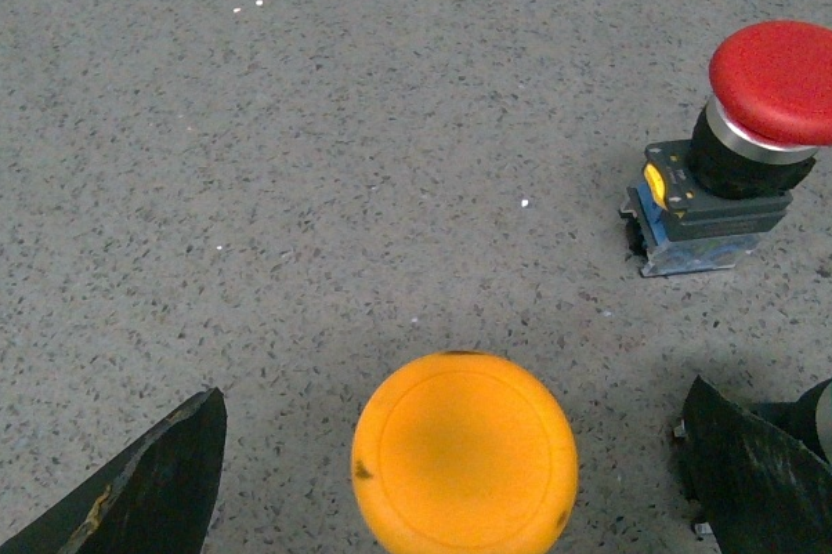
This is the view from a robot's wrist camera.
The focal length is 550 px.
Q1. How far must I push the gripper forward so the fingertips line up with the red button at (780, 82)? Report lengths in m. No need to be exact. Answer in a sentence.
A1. Projected onto the approach axis, the distance from the fingertips to the red button at (780, 82) comes to 0.06 m.

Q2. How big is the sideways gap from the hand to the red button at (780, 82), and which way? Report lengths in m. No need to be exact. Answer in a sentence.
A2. With respect to the gripper tips, the lateral displacement of the red button at (780, 82) is 0.08 m to the right.

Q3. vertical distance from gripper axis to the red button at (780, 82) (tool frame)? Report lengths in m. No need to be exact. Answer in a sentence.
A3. The up/down move of the end effector in its own frame that lines it up with the red button at (780, 82) is 0.04 m up.

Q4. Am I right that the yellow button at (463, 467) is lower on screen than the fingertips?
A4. Yes.

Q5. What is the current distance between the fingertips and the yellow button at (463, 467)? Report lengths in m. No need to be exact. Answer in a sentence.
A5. From the fingertips, the distance to the yellow button at (463, 467) comes to 0.02 m.

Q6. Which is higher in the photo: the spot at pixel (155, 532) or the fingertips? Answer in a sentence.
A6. In the photo, the fingertips appear higher than the spot at pixel (155, 532).

